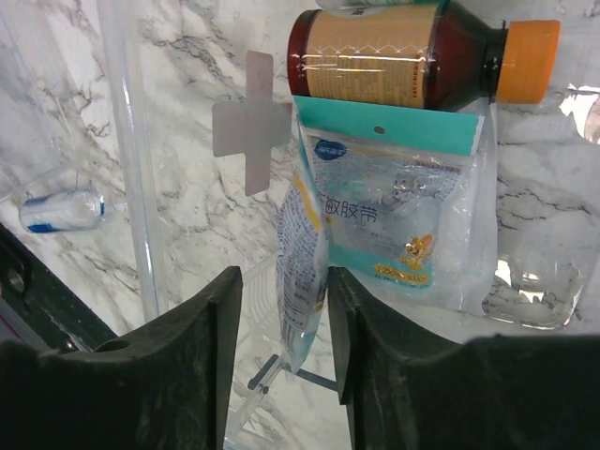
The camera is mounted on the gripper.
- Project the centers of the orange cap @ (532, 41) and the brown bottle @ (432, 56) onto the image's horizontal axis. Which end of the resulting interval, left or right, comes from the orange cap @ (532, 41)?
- Right
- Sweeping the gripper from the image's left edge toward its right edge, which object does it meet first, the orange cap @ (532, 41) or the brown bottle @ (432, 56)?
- The brown bottle
